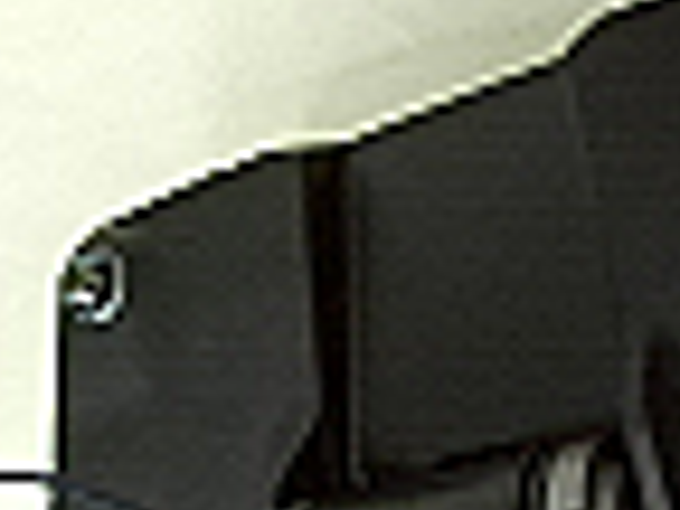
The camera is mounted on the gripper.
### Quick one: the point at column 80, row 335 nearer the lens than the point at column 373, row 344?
No.

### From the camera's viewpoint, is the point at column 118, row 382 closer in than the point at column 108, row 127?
Yes.

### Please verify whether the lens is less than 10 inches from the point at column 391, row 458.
No.

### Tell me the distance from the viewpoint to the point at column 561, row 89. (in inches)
Approx. 20.1 inches.

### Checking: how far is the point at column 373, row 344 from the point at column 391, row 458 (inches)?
Approx. 2.8 inches.

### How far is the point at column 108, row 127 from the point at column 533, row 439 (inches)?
Approx. 30.6 inches.

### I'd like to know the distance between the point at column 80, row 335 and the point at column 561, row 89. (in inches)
Approx. 14.7 inches.

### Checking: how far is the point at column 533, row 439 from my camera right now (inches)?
Approx. 17.3 inches.

